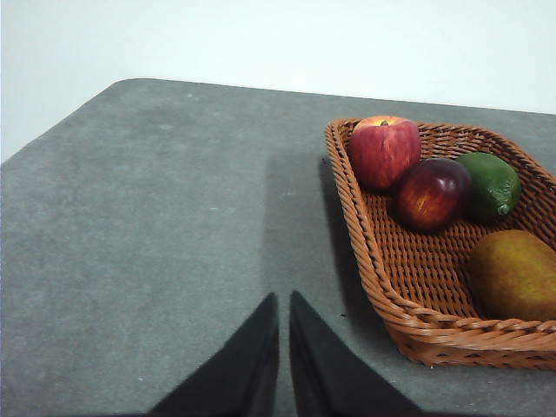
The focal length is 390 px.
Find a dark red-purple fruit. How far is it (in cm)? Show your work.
Pixel: (432, 194)
Edges: (411, 227), (454, 161)
Size in the image = √((454 − 411)² + (227 − 161)²) = 79 px
Actual size ≈ 6.6 cm
Depth = focal length × actual size / size in the image = 390 × 6.6 / 79 = 32.6 cm
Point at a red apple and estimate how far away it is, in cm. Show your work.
Pixel: (383, 150)
Edges: (376, 115), (395, 183)
Size in the image = √((395 − 376)² + (183 − 115)²) = 71 px
Actual size ≈ 7.1 cm
Depth = focal length × actual size / size in the image = 390 × 7.1 / 71 = 39.0 cm
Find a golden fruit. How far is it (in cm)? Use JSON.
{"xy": [513, 273], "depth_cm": 24.9}
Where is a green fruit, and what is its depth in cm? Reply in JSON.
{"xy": [490, 182], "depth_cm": 34.0}
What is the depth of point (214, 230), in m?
0.339
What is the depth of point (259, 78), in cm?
69.4
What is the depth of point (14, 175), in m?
0.385
